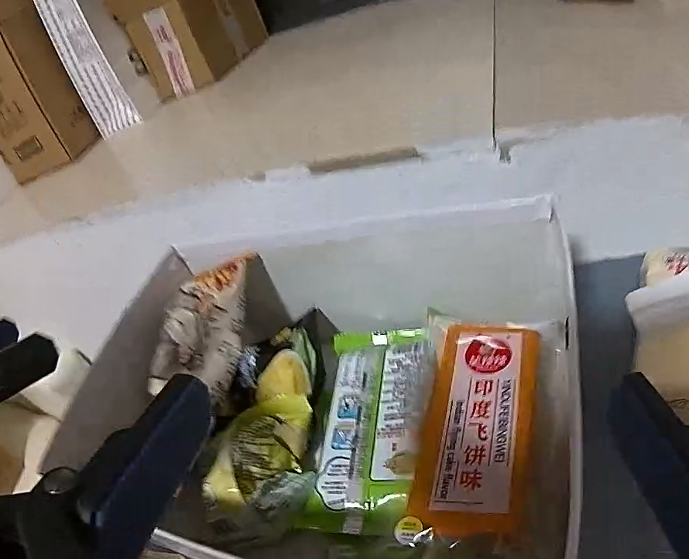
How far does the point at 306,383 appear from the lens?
1.042ft

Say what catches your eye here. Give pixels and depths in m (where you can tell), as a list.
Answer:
- red-and-white label [482, 434]: 0.241 m
- white rectangular cardboard box [569, 403]

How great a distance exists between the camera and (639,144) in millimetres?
258

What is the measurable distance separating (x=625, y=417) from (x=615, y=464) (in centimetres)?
18.5

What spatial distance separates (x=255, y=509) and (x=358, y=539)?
6.2 centimetres

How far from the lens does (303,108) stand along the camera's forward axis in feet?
1.47

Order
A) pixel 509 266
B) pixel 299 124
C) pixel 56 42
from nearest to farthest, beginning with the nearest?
pixel 509 266 → pixel 299 124 → pixel 56 42

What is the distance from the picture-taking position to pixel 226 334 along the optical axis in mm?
302

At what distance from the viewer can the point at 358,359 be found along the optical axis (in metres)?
0.32

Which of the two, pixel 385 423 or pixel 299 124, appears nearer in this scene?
pixel 385 423

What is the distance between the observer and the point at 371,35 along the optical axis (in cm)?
57.4

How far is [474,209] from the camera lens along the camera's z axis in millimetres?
259

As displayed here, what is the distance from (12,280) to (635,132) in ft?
2.87

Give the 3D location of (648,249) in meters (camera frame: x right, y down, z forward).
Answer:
(0.236, -0.020, 0.317)

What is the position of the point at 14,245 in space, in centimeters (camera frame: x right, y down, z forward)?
(-49.5, -3.8, 58.3)

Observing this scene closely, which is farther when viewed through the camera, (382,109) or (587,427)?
(382,109)

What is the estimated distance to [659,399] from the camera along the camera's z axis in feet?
0.28

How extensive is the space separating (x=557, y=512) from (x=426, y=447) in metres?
0.08
